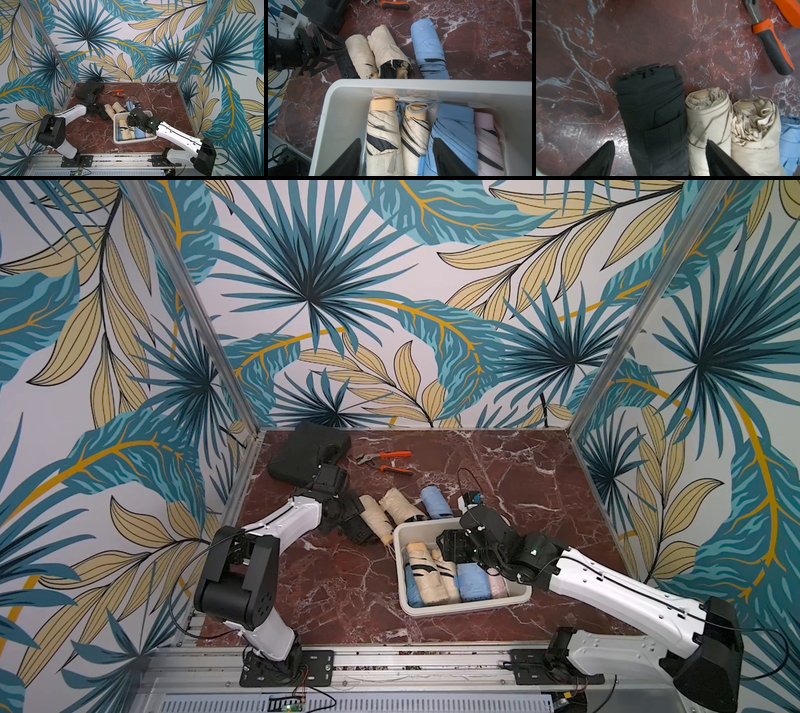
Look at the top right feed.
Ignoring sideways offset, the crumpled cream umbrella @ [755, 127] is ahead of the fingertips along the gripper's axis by 3.2 cm.
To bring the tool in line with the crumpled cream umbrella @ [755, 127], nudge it right.
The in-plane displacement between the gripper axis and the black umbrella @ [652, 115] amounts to 0.5 cm to the left and 3.1 cm up.
